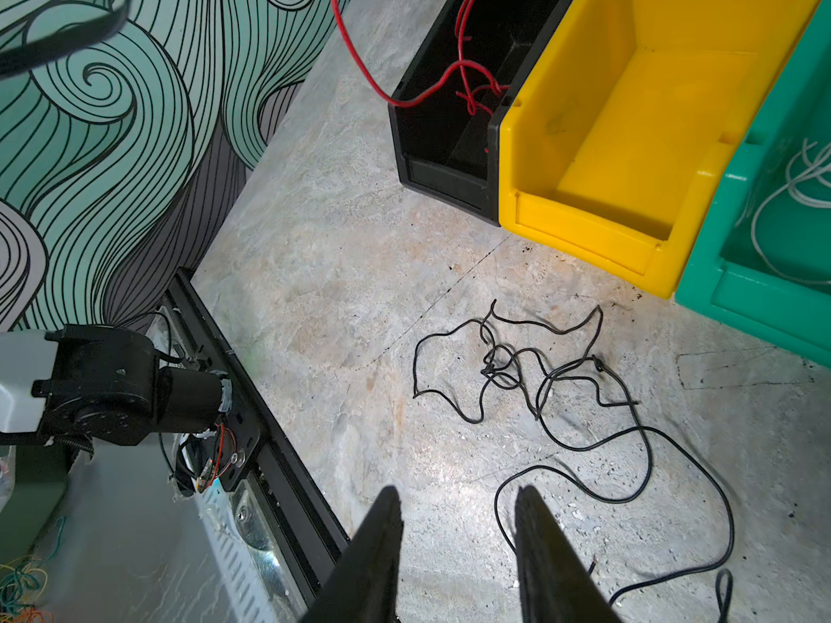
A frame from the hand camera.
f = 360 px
> Pulling the yellow bin near (633,112) toward the side edge of the photo it's farthest from: right or left?
Left.
> Suppose a camera move to centre the yellow bin near (633,112) is too small. Which side of centre will the yellow bin near (633,112) still be on, right or left?
Right.
